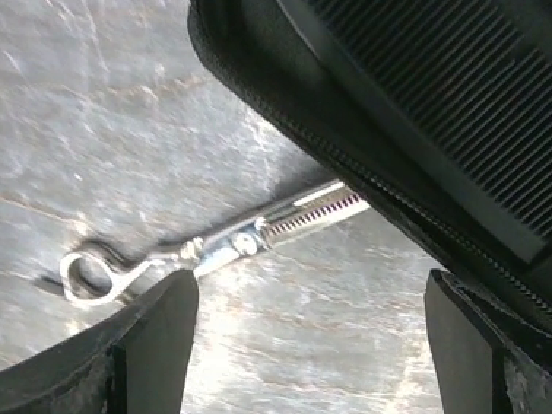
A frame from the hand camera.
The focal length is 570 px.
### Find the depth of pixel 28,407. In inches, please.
2.7 inches.

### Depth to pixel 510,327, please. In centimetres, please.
10.0 centimetres.

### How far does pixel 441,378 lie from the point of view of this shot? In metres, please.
0.130 metres.

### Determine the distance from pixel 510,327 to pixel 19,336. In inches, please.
8.8 inches.

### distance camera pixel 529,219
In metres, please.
0.127 metres.

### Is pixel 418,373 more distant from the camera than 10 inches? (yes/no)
No.

